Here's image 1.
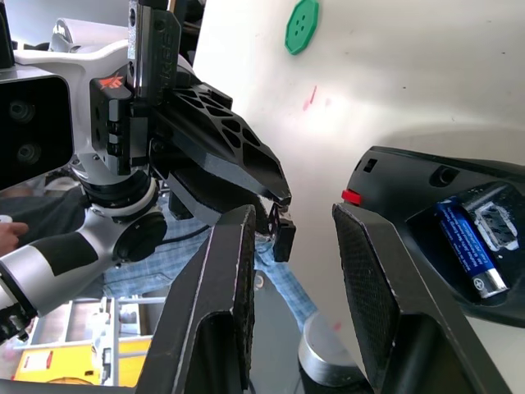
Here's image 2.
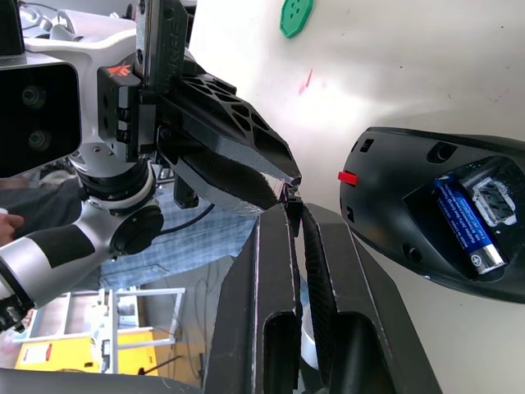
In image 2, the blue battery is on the right.
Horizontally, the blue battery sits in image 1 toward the right.
